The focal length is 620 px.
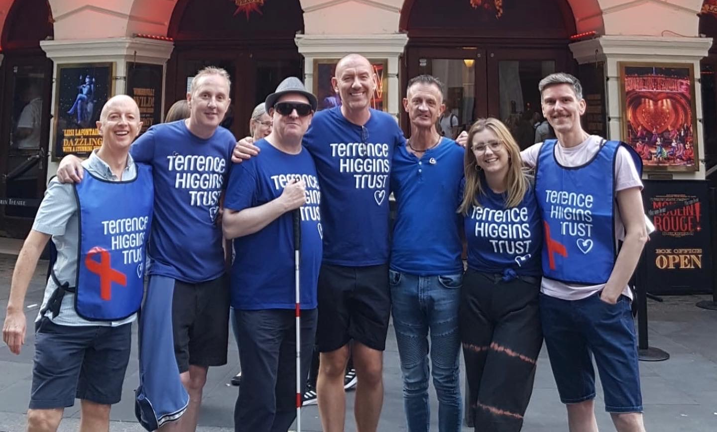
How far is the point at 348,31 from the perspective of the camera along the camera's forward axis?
29.2 ft

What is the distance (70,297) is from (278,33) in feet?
26.4

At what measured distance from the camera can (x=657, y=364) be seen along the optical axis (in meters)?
5.82

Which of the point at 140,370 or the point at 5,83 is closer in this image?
the point at 140,370

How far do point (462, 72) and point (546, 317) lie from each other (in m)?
7.48

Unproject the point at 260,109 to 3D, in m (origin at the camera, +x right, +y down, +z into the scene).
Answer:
(-0.82, -0.89, 5.18)

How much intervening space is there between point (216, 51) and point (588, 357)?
885 cm

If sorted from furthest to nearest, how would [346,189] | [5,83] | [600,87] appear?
[5,83] > [600,87] > [346,189]

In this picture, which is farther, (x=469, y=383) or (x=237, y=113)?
(x=237, y=113)

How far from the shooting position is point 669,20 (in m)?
8.88

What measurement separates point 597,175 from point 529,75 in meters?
7.50

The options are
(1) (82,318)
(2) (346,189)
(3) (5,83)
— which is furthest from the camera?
(3) (5,83)

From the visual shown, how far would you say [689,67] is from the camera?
8.88 m

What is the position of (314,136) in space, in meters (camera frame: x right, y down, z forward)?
(-0.26, -0.48, 3.72)

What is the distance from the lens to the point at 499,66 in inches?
399

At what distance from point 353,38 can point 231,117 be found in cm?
291

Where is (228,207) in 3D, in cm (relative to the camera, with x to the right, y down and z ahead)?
(-70, -4, 336)

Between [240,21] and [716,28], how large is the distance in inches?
316

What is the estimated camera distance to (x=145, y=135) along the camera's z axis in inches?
138

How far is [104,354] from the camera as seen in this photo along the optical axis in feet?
10.6

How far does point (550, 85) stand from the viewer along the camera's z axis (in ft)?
10.9

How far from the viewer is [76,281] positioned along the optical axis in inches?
121

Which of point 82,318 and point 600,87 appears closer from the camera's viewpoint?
point 82,318
